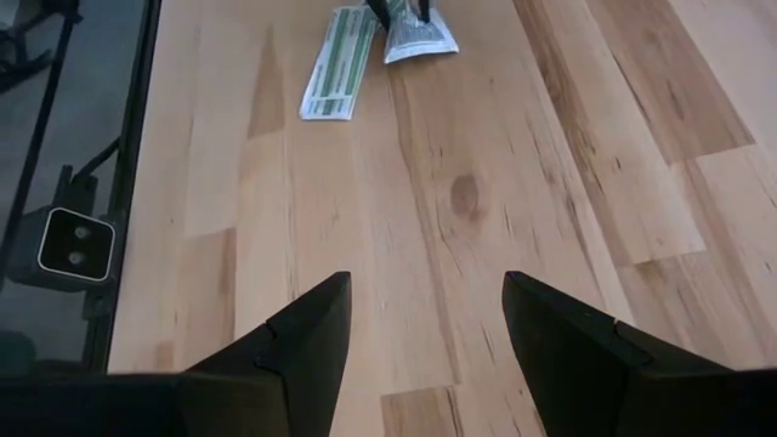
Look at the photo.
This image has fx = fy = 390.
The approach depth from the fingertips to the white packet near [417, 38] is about 21.2cm.
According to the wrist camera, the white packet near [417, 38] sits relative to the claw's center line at 7.8cm up.
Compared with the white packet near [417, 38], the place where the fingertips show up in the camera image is lower.
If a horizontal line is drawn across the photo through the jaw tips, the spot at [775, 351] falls below it.
